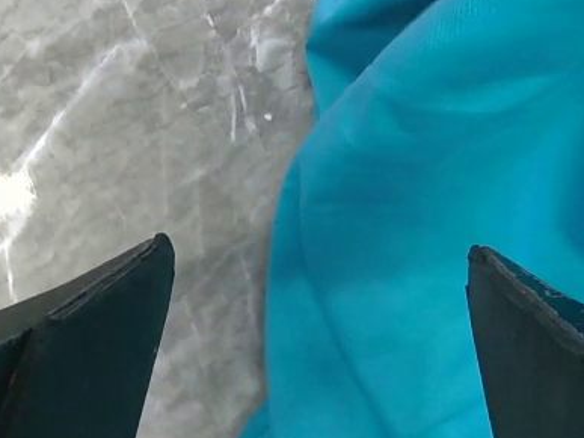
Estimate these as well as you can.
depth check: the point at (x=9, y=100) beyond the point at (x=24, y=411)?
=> yes
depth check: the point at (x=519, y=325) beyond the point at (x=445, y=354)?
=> no
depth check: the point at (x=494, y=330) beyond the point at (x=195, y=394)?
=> no
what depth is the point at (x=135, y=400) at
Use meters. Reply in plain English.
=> In camera coordinates, the point at (x=135, y=400) has a depth of 0.132 m.
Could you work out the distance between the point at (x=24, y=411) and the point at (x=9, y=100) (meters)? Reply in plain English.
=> The direct distance between the point at (x=24, y=411) and the point at (x=9, y=100) works out to 0.215 m.
